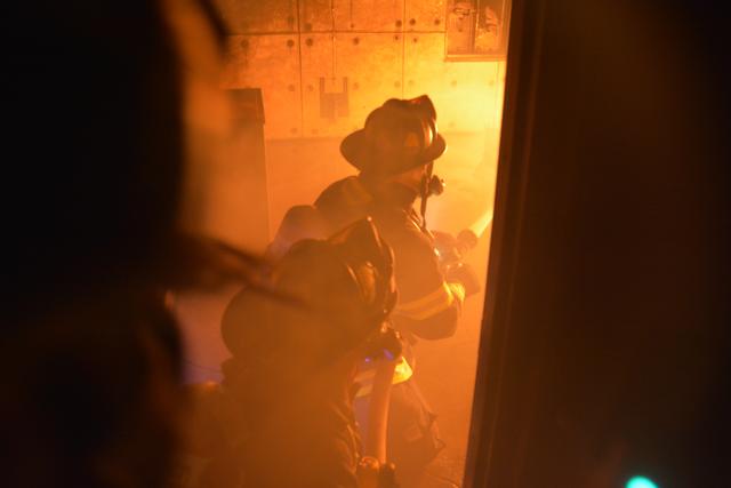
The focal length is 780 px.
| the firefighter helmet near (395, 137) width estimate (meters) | 0.24 |
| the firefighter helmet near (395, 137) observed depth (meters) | 2.62 |
